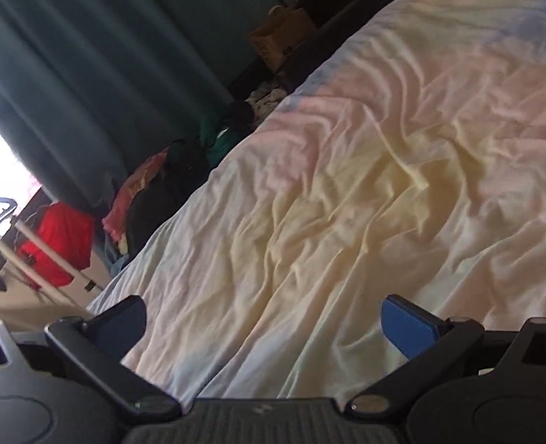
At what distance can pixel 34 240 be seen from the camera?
1190 millimetres

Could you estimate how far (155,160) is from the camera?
1505 millimetres

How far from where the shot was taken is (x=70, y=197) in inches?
57.79

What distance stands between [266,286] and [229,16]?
64.37 inches

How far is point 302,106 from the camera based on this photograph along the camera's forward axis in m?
0.68

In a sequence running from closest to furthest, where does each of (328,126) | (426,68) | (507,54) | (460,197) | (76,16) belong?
(460,197) < (507,54) < (426,68) < (328,126) < (76,16)

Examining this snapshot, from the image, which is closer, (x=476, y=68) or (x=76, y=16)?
(x=476, y=68)

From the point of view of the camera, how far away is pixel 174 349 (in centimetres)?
42.1

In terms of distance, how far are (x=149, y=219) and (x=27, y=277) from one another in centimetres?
54.7

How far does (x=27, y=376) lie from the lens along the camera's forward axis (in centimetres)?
5.6

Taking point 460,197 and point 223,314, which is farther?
point 223,314

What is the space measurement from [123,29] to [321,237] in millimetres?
1536

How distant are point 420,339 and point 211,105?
170.7 cm

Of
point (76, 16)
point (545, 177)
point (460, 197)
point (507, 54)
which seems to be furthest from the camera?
point (76, 16)

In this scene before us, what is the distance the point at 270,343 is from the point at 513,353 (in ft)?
0.91

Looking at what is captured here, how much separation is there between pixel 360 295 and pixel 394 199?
121 mm

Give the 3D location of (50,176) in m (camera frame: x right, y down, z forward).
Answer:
(-0.992, -0.198, 1.419)

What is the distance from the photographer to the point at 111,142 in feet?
4.95

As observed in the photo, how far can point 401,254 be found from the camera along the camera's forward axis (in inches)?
11.91

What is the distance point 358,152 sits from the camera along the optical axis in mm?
466

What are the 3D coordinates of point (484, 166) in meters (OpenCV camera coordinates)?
(0.201, -0.051, 0.304)

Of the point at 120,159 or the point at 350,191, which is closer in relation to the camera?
the point at 350,191

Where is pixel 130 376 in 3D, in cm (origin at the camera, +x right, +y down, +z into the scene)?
(-2.9, 3.2, 6.6)
